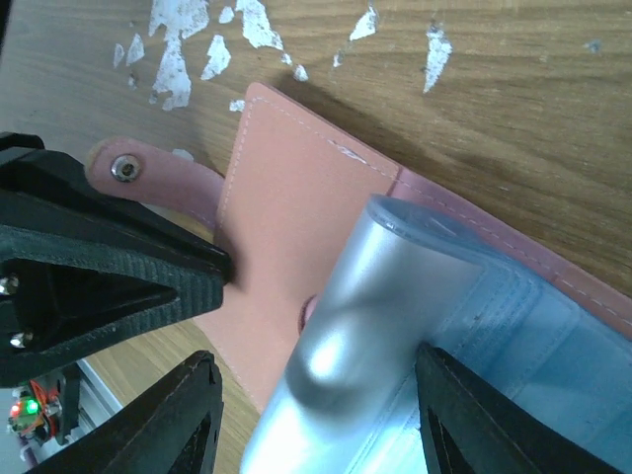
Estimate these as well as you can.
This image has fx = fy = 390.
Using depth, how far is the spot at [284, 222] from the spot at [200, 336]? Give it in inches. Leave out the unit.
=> 3.1
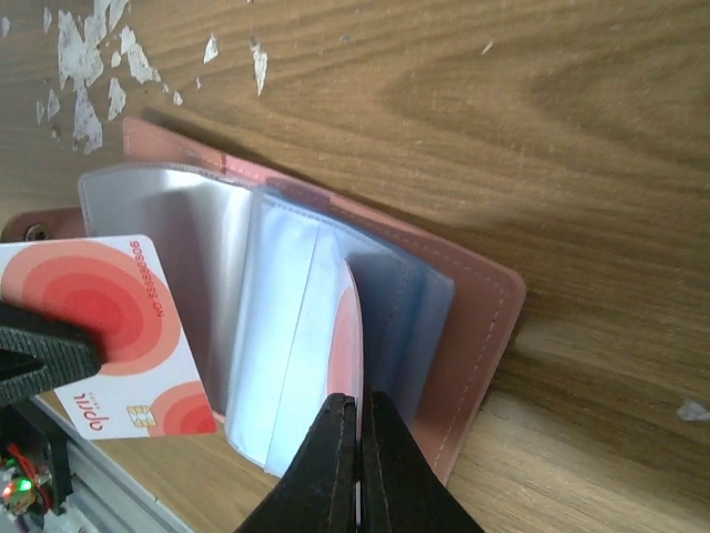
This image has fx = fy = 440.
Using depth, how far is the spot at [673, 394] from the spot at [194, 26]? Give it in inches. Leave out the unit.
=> 6.7
